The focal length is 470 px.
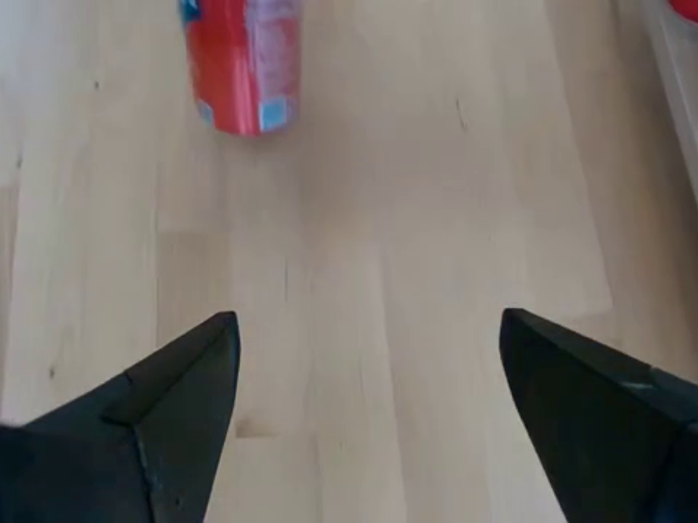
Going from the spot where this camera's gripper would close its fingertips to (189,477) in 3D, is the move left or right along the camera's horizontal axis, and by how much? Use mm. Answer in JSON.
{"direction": "left", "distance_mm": 31}

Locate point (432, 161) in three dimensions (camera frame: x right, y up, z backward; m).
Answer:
(0.055, 0.066, -0.316)

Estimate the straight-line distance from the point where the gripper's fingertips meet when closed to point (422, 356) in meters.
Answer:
0.184

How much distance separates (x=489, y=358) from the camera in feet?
0.939

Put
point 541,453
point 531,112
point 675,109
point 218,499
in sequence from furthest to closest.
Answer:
point 531,112 → point 675,109 → point 218,499 → point 541,453

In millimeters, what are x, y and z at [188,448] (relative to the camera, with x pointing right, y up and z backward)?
(-26, -30, -75)

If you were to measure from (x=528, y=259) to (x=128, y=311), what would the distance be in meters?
0.252

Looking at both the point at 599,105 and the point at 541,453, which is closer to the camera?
the point at 541,453

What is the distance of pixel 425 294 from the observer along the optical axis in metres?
0.294

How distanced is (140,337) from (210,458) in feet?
0.727

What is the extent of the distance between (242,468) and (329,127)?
22.2 cm

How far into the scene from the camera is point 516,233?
0.306 metres

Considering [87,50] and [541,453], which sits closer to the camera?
[541,453]

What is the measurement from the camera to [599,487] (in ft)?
0.248

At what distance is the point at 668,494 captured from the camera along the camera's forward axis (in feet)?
0.207

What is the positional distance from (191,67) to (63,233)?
0.452ft

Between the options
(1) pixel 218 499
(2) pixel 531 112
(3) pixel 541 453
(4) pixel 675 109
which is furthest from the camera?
(2) pixel 531 112

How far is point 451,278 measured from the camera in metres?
0.297

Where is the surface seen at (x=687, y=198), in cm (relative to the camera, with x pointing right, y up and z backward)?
(21.9, 4.1, -31.5)

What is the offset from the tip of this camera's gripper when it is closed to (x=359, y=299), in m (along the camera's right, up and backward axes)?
(0.002, -0.006, -0.182)

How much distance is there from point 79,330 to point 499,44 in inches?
13.52

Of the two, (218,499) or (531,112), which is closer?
(218,499)

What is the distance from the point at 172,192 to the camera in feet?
1.002

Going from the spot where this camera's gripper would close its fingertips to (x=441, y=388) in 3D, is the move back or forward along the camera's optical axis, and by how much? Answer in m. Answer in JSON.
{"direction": "forward", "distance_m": 0.171}

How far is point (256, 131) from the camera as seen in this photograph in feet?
0.915

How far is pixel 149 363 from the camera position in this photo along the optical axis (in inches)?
2.98

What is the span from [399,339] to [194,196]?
6.32 inches
